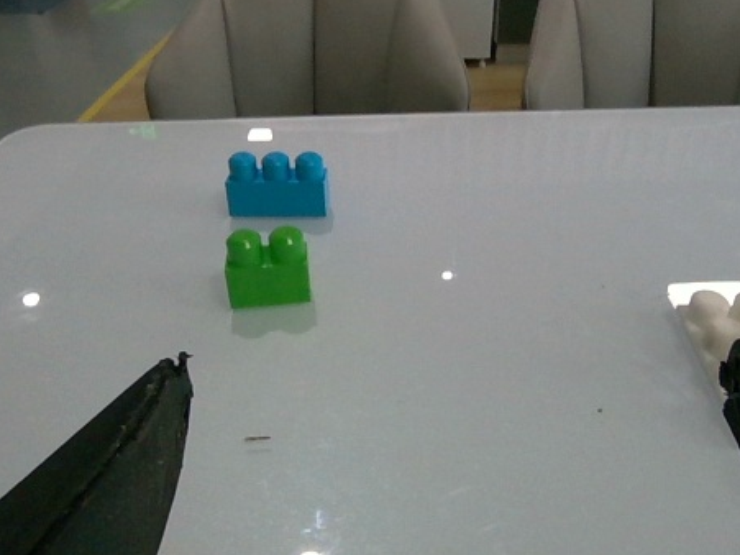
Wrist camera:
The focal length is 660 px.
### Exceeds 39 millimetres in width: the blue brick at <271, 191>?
yes

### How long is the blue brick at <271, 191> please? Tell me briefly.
The real-world length of the blue brick at <271, 191> comes to approximately 96 millimetres.

